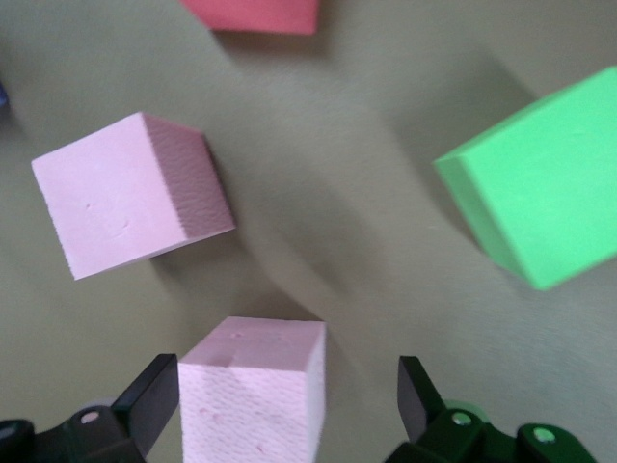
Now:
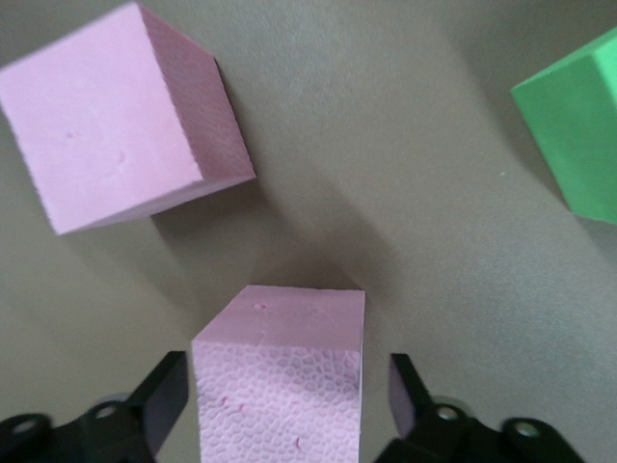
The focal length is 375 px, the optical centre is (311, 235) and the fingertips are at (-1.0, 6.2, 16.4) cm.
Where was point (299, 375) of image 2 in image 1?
[260, 391]
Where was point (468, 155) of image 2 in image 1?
[403, 213]
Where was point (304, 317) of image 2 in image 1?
[269, 344]
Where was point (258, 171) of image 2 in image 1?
[238, 222]
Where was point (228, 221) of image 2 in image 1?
[213, 263]
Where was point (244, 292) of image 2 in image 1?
[224, 323]
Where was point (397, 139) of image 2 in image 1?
[347, 199]
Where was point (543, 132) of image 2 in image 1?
[458, 197]
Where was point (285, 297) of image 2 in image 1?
[257, 327]
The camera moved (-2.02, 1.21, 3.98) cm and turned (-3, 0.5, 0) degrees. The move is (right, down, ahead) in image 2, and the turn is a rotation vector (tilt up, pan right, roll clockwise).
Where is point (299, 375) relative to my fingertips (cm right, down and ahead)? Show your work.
Same point in image 1: (260, 391)
Lens distortion: small
Without the rotation = (260, 391) rotated by (3, -0.5, 0) degrees = (258, 369)
Shift in x = 258 - 299 = -41 px
Pixels from centre = 258 - 311 = -53 px
Depth = (focal length * move right - pixels from centre * move ahead) / shift = (375 * (-2.02) - (-53) * 3.98) / (-41) = (-757.5 - (-210.94)) / (-41) = -546.56 / (-41) = 13.3 cm
Right of the camera = (x - centre x) * depth / focal length = (299 - 311) * 13.3 / 375 = -0.4 cm
Down from the camera = (y - centre y) * depth / focal length = (375 - 235) * 13.3 / 375 = 5.0 cm
From the fingertips = (right, down, depth) - fingertips = (-0.4, 5.0, 13.3) - (-1.0, 6.2, 16.4) = (0.6, -1.2, -3.1) cm
Would the fingertips close on that exact spot? maybe
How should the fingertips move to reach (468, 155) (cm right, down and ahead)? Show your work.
Same point in image 1: (403, 213)
Lens distortion: small
Without the rotation = (403, 213) rotated by (3, -0.5, 0) degrees = (400, 193)
Shift in x = 400 - 468 = -68 px
Pixels from centre = 400 - 311 = 89 px
Depth = (focal length * move right - pixels from centre * move ahead) / shift = (375 * (-2.02) - 89 * 3.98) / (-68) = (-757.5 - 354.22) / (-68) = -1111.72 / (-68) = 16.3 cm
Right of the camera = (x - centre x) * depth / focal length = (468 - 311) * 16.3 / 375 = 6.8 cm
Down from the camera = (y - centre y) * depth / focal length = (155 - 235) * 16.3 / 375 = -3.5 cm
From the fingertips = (right, down, depth) - fingertips = (6.8, -3.5, 16.3) - (-1.0, 6.2, 16.4) = (7.8, -9.7, -0.1) cm
Would the fingertips close on that exact spot? no
